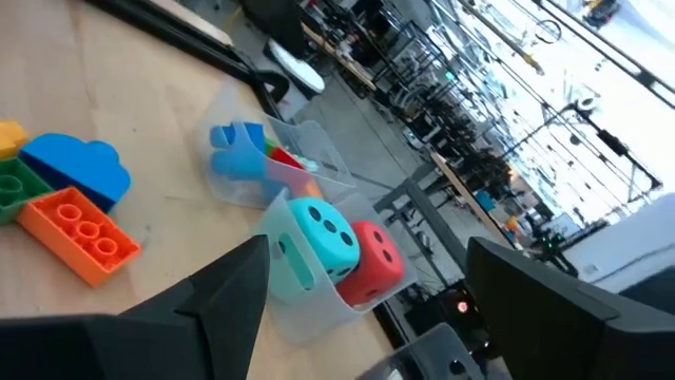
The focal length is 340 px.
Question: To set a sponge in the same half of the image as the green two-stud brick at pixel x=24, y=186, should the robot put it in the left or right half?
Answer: left

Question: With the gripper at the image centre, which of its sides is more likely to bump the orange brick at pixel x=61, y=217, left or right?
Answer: left

